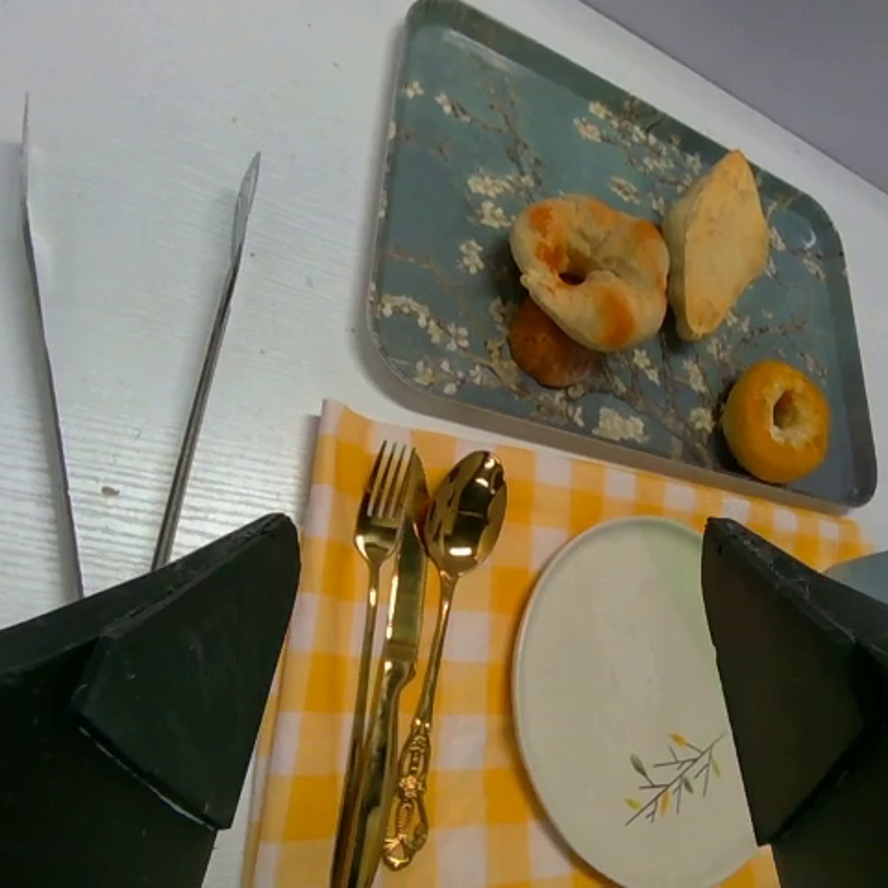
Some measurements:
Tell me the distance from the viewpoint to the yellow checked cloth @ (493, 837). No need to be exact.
36 cm
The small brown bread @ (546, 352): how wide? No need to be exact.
3 cm
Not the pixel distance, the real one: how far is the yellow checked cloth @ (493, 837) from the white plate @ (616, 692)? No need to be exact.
10 cm
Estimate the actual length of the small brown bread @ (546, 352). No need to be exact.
6 cm
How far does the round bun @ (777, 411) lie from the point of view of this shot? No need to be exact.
56 cm
